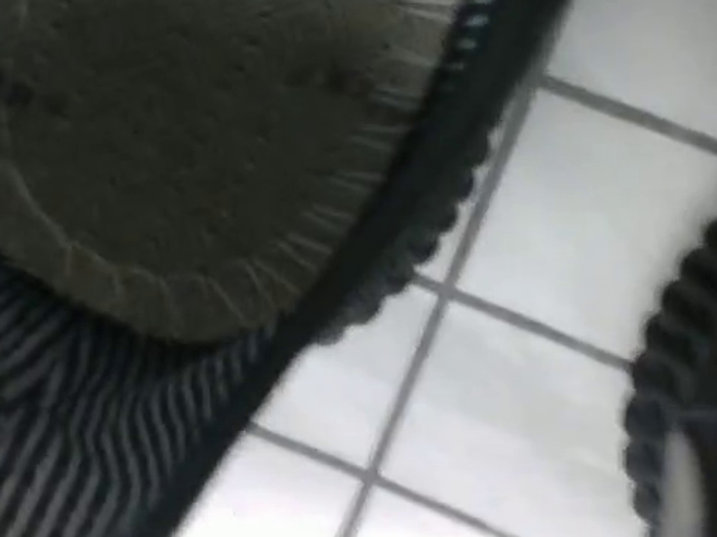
lens-to-spot at (216, 0) distance	19.8cm
lens-to-spot at (324, 184) distance	20.5cm
lens-to-spot at (27, 29) distance	19.4cm
lens-to-spot at (553, 45) distance	20.8cm
lens-to-spot at (482, 358) distance	23.1cm
lens-to-spot at (301, 471) distance	24.8cm
